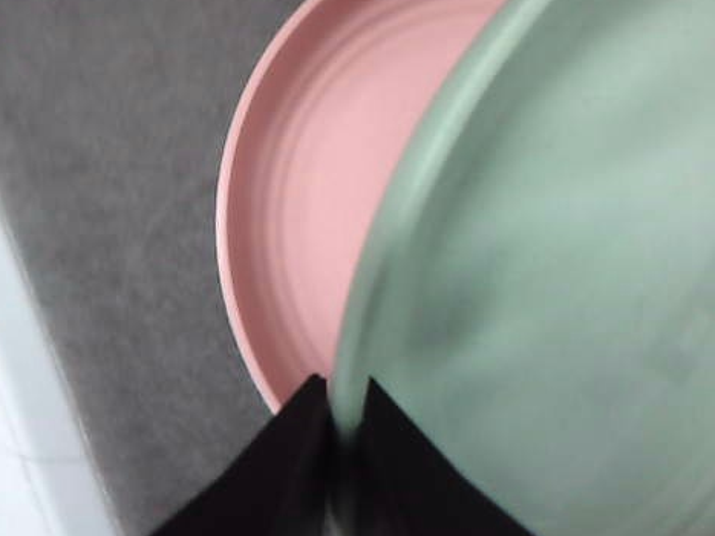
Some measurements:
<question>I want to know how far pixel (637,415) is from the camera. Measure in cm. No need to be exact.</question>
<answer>18 cm, roughly.</answer>
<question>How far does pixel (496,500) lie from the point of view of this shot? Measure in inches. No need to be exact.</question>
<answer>Its depth is about 6 in.</answer>
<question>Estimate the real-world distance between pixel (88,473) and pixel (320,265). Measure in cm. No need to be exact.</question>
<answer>11 cm</answer>
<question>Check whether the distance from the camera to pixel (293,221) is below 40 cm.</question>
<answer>yes</answer>
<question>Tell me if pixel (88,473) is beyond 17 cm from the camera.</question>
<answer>yes</answer>
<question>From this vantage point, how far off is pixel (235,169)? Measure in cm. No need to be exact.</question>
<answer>23 cm from the camera.</answer>
